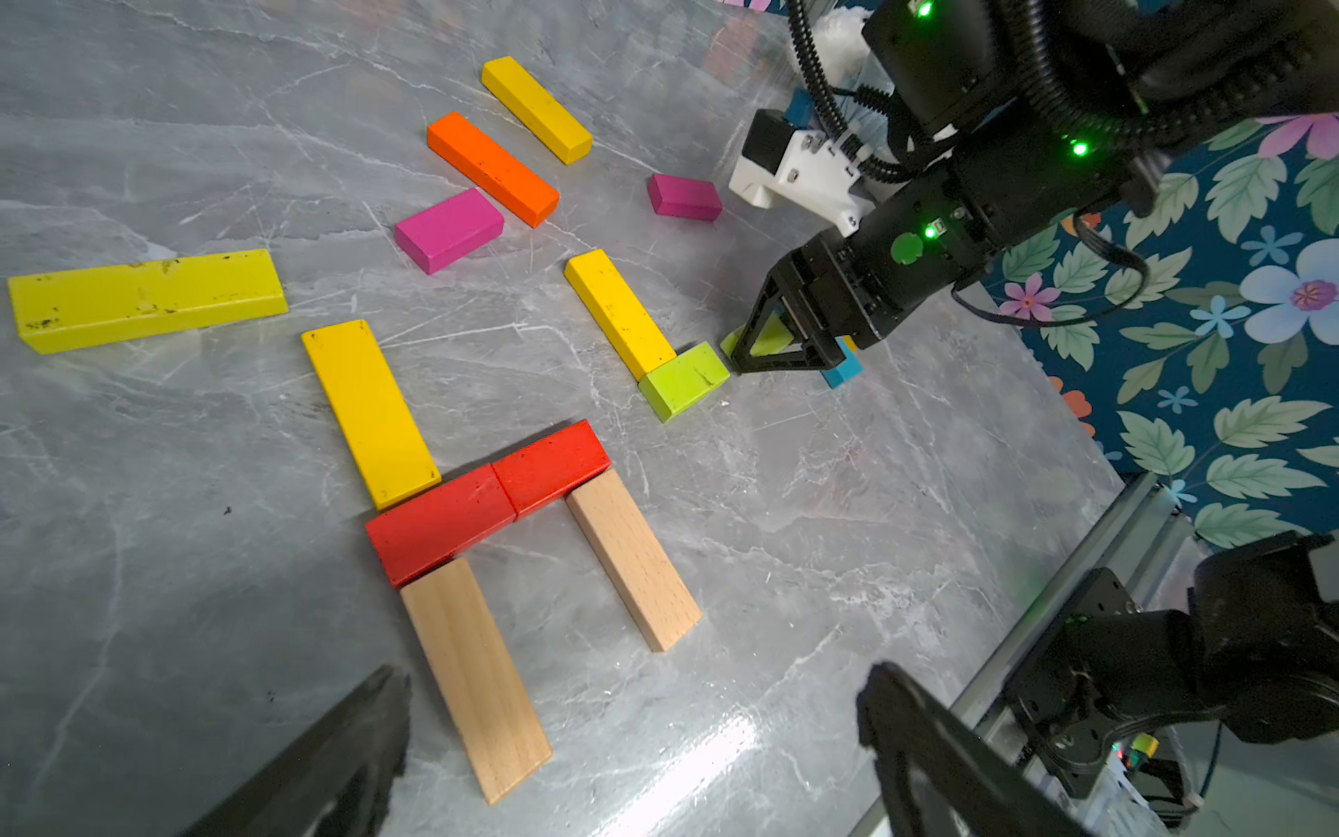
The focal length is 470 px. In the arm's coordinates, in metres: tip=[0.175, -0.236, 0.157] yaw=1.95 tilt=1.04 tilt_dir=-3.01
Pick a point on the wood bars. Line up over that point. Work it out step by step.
Wood bars: at (475, 673)
Spot straight below the gripper: (528, 697)
Gap right in the picture ≈ -0.023 m
Gap up in the picture ≈ 0.008 m
Picture right, in the arm's axes = (cos(yaw), sin(yaw)) = (cos(1.95), sin(1.95)) = (-0.370, 0.929)
Picture up, in the arm's axes = (-sin(yaw), cos(yaw)) = (-0.929, -0.370)
Move = gap right × picture right + gap up × picture up = -0.023 × (-0.370, 0.929) + 0.008 × (-0.929, -0.370) = (0.001, -0.024) m
Target = tip + move = (0.175, -0.236) + (0.001, -0.024) = (0.176, -0.260) m
Distance to move = √(0.001² + (-0.024)²) = 0.024 m
Lined up before moving (within 0.02 m)? 0.024 ≥ 0.02, so no
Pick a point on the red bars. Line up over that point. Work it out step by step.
Red bars: at (489, 501)
Spot straight below the gripper: (528, 697)
Gap right in the picture ≈ -0.029 m
Gap up in the picture ≈ 0.079 m
Picture right, in the arm's axes = (cos(yaw), sin(yaw)) = (cos(1.95), sin(1.95)) = (-0.370, 0.929)
Picture up, in the arm's axes = (-sin(yaw), cos(yaw)) = (-0.929, -0.370)
Move = gap right × picture right + gap up × picture up = -0.029 × (-0.370, 0.929) + 0.079 × (-0.929, -0.370) = (-0.063, -0.056) m
Target = tip + move = (0.175, -0.236) + (-0.063, -0.056) = (0.112, -0.292) m
Distance to move = √((-0.063)² + (-0.056)²) = 0.084 m
Lined up before moving (within 0.02 m)? 0.084 ≥ 0.02, so no
